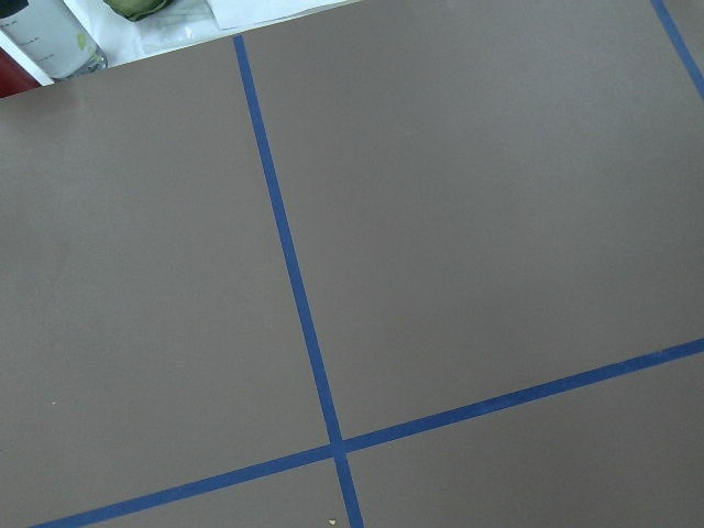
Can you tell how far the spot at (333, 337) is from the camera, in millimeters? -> Maybe 426 mm.
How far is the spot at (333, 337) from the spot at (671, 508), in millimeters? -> Around 285 mm.
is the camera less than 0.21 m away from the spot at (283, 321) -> no
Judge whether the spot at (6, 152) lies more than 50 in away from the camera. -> no
